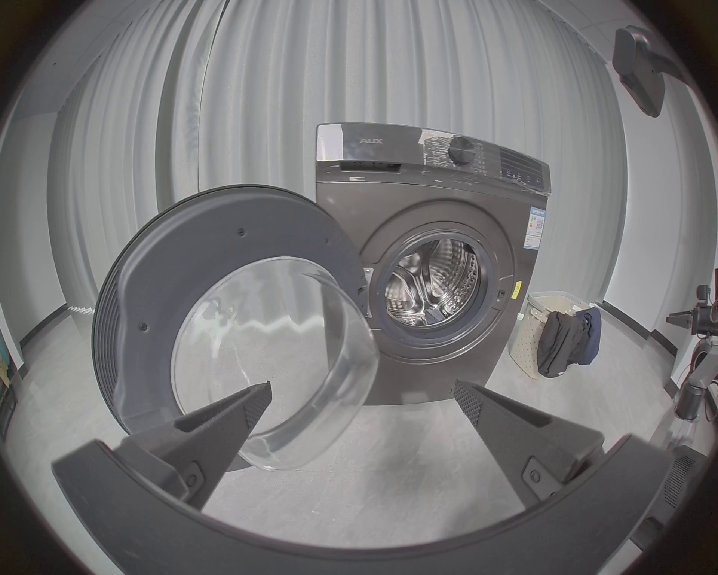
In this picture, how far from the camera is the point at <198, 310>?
I'd say 6.1 in.
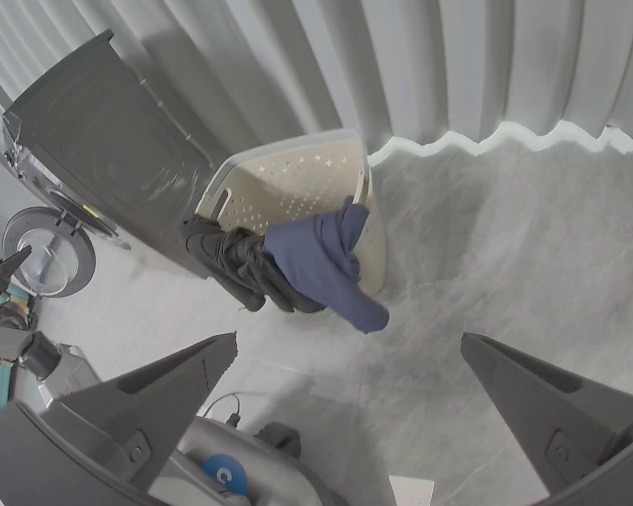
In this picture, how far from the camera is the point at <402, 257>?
I'd say 25.4 in.
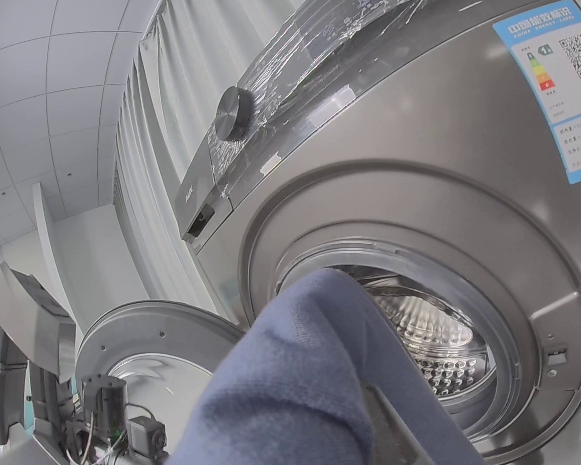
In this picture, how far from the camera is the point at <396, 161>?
I'd say 5.9 in.
